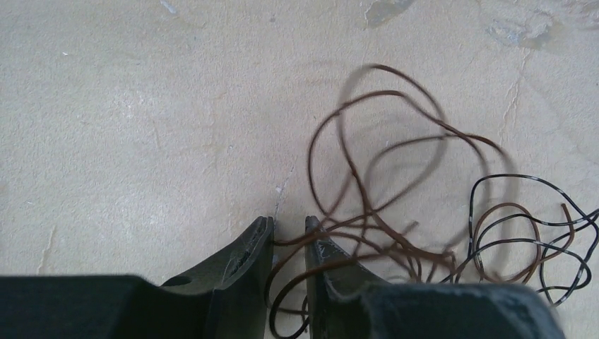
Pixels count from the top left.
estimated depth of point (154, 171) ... 5.8 inches.
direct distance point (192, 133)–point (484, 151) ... 6.3 inches.
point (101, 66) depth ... 5.8 inches.
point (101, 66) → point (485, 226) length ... 8.6 inches.
